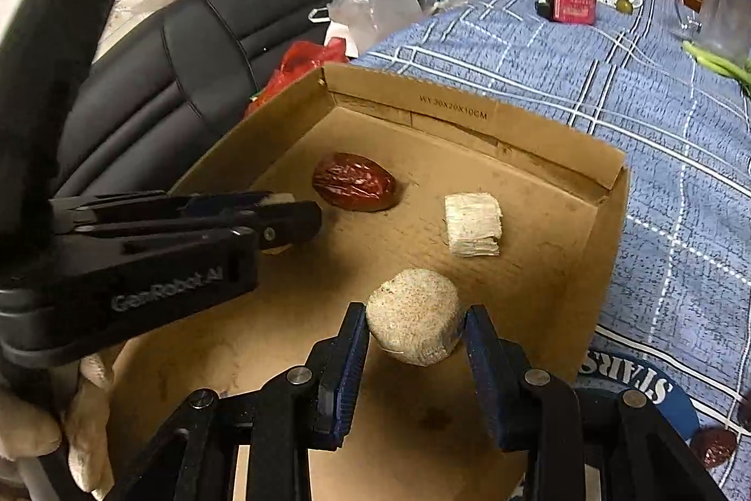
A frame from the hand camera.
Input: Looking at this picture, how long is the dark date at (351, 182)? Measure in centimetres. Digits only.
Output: 4.4
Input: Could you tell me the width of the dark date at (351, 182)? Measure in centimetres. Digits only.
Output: 2.8
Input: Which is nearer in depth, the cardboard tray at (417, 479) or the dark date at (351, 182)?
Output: cardboard tray
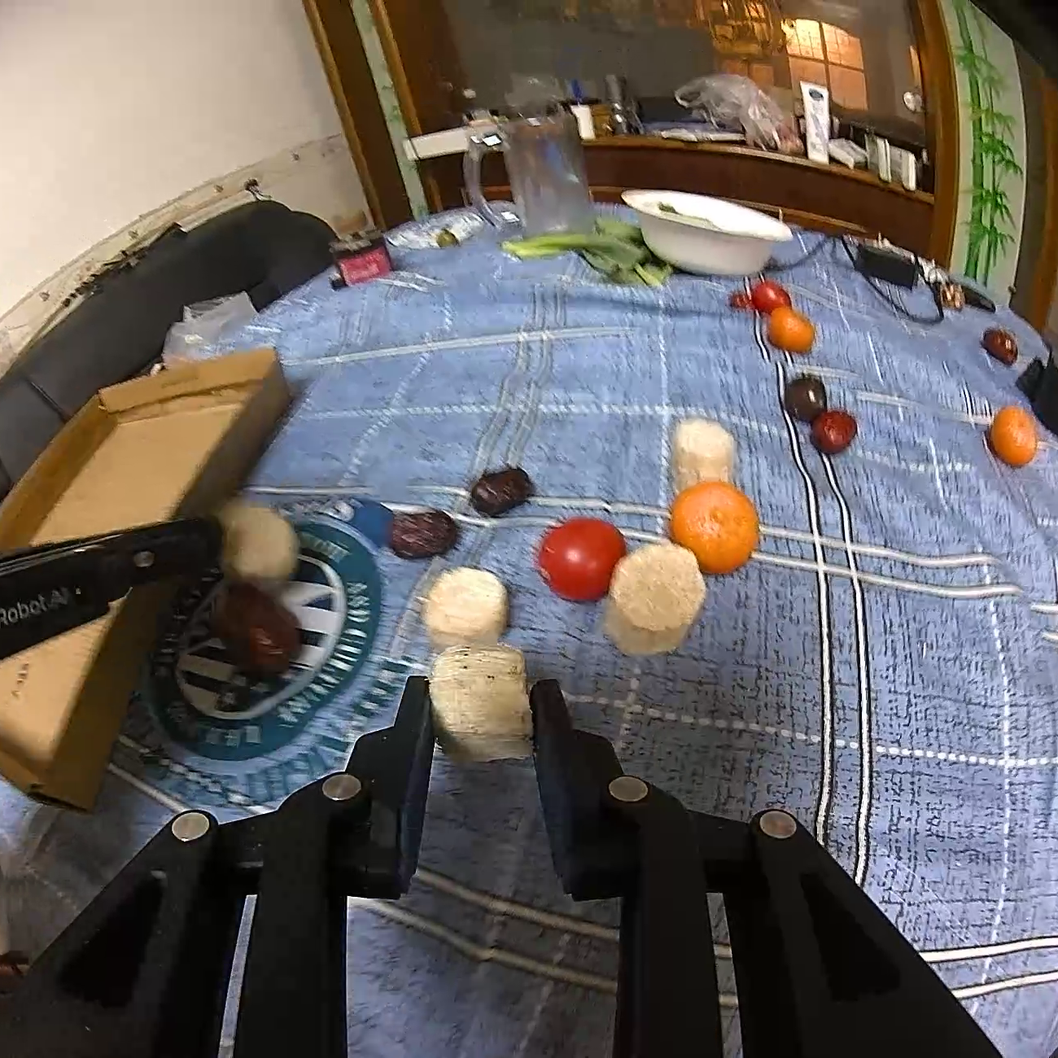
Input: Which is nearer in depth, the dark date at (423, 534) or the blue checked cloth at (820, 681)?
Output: blue checked cloth
